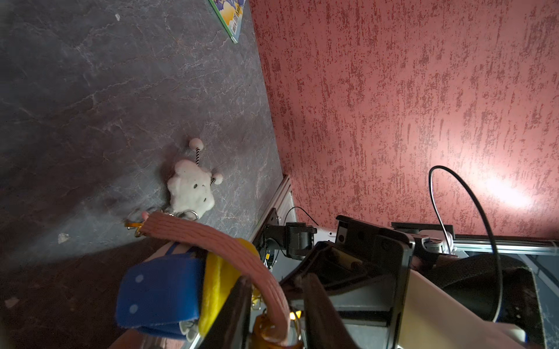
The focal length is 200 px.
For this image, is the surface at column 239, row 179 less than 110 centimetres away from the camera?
Yep.
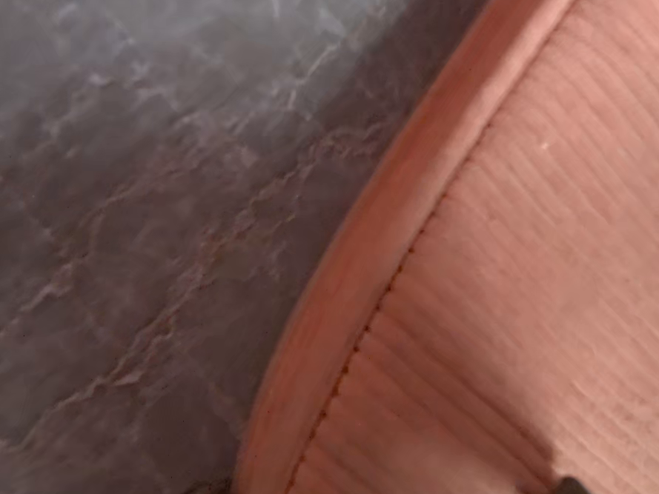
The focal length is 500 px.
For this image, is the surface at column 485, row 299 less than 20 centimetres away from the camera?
Yep.
